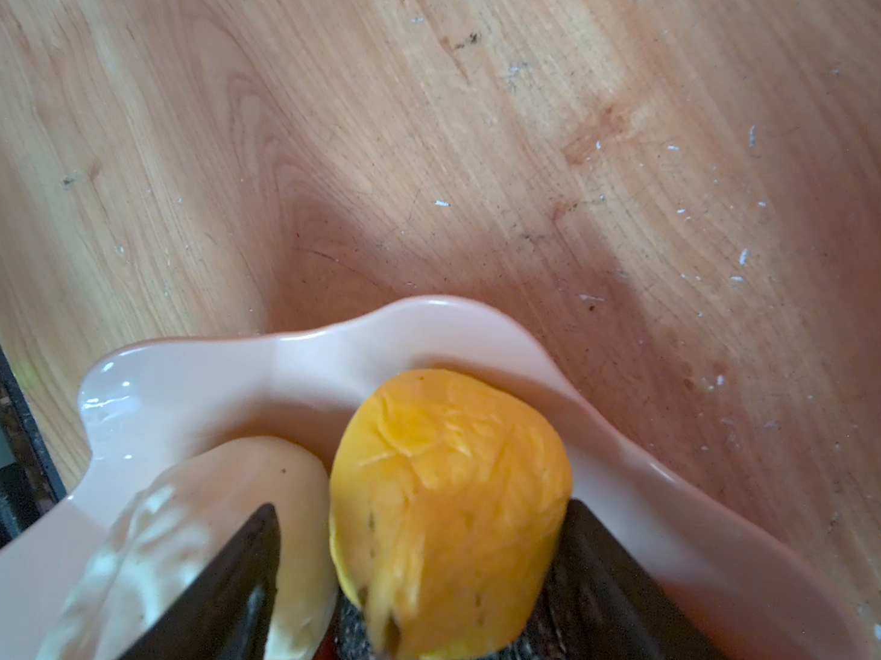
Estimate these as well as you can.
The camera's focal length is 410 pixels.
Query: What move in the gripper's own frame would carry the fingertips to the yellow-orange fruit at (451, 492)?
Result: 0.7 centimetres right, 2.1 centimetres up, 0.9 centimetres back
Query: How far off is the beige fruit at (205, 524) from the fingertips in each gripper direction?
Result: 5.1 centimetres left, 0.5 centimetres down, 0.3 centimetres forward
